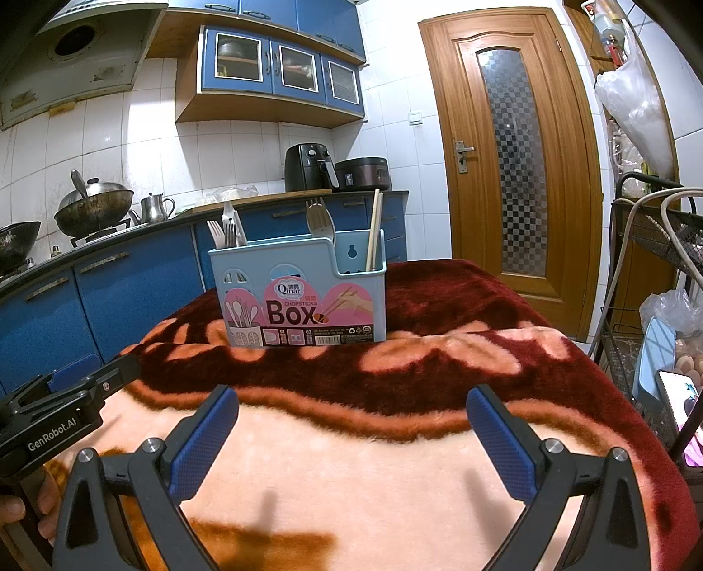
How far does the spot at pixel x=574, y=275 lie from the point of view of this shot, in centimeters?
Around 108.9 cm.
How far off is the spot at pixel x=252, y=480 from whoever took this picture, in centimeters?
Around 12.3 cm.
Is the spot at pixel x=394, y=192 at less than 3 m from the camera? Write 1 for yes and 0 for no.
1
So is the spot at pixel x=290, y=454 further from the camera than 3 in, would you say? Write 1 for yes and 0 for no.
1
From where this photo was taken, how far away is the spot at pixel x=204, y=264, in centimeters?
74.1 cm from the camera.
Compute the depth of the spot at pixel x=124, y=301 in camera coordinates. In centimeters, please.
I'd estimate 55.1 cm.
